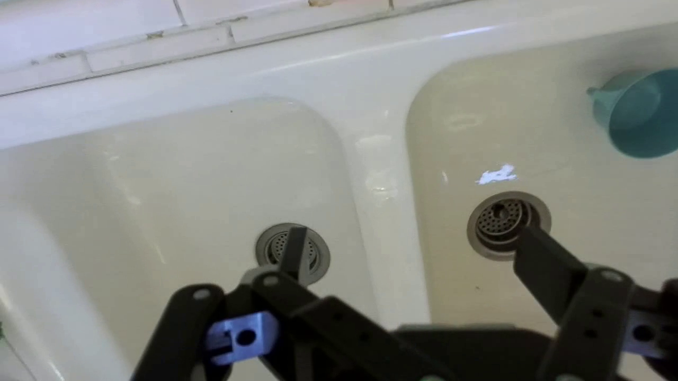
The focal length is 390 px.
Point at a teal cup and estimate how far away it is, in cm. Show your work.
Location: (636, 98)
Endpoints: (631, 71), (636, 157)
Apparent size = √((636 - 631)² + (157 - 71)²) = 86 px
True size ≈ 9.2 cm
Distance from the camera = focal length · true size / apparent size = 390 · 9.2 / 86 = 41.7 cm
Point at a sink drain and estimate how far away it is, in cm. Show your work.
Location: (511, 210)
Endpoints: (473, 247), (538, 199)
Apparent size = √((538 - 473)² + (247 - 199)²) = 81 px
True size ≈ 10.9 cm
Distance from the camera = focal length · true size / apparent size = 390 · 10.9 / 81 = 52.5 cm
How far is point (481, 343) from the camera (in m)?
0.091
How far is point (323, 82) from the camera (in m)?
0.287
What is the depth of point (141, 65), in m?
0.288
